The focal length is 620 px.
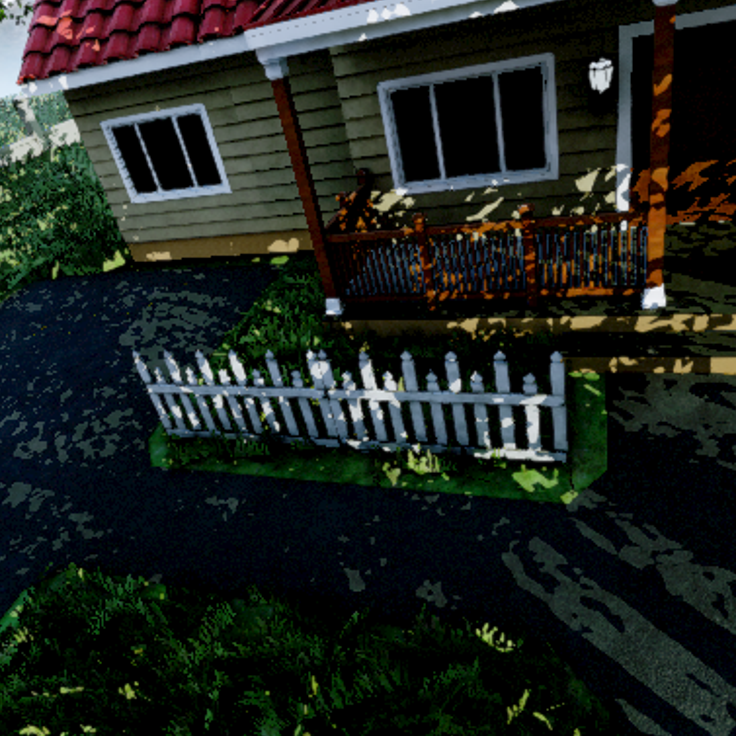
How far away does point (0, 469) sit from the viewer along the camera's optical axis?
676 centimetres

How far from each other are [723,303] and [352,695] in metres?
4.69

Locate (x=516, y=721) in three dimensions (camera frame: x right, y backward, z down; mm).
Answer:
(819, -3648, 1973)

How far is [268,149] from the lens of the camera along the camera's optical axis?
9.20 metres

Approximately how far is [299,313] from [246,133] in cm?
313

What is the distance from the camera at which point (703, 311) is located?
5.86m

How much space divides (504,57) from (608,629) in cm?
576

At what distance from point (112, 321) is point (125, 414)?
264 cm

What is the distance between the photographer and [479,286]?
657cm

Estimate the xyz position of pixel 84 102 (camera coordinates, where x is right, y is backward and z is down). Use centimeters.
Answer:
(-456, -961, -427)

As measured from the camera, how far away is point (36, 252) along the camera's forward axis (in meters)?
12.4

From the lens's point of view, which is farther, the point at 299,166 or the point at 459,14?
the point at 299,166

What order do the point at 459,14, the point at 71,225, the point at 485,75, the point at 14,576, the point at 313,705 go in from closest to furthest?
1. the point at 313,705
2. the point at 459,14
3. the point at 14,576
4. the point at 485,75
5. the point at 71,225

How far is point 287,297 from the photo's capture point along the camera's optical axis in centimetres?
860

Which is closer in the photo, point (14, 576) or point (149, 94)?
point (14, 576)

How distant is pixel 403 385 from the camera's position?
652cm

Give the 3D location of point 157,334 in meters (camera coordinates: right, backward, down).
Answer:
(-2.95, -8.53, -0.48)

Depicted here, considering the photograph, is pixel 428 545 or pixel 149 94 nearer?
pixel 428 545

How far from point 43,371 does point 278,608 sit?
5577 millimetres

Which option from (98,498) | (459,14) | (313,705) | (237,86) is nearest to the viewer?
(313,705)

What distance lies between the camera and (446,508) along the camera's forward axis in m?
5.13

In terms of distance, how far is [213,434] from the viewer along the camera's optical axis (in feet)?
20.3

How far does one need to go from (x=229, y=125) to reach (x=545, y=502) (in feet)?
23.6
